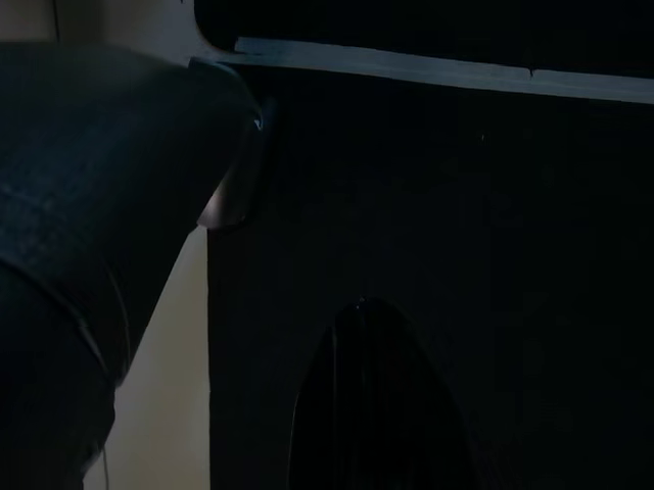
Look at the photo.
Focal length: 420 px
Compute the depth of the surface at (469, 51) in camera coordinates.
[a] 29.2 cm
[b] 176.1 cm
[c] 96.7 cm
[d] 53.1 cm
[d]
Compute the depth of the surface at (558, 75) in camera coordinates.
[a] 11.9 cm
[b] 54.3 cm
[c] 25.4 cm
[b]
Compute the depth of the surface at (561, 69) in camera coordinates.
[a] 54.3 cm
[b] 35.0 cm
[a]
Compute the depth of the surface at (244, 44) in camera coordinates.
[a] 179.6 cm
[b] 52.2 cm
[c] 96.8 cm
[b]
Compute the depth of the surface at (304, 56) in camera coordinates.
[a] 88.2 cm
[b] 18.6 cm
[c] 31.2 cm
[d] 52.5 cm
[d]
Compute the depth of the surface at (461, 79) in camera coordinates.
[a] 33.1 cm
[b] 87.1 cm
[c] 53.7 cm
[c]
